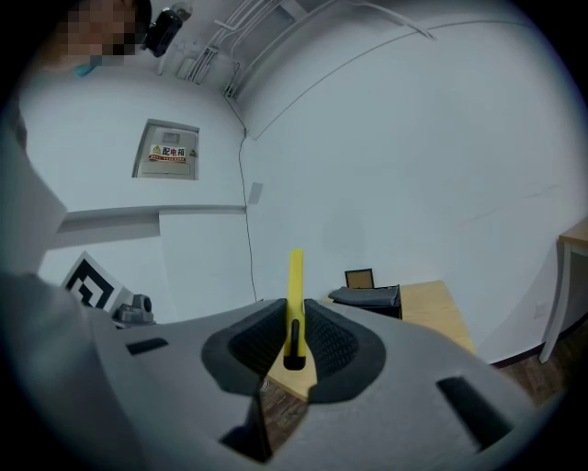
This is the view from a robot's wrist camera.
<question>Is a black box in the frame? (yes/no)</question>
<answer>Yes</answer>
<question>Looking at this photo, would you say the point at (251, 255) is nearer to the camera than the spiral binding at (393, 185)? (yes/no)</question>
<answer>Spiral binding not visible</answer>
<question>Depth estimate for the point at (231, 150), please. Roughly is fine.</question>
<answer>1113 millimetres</answer>
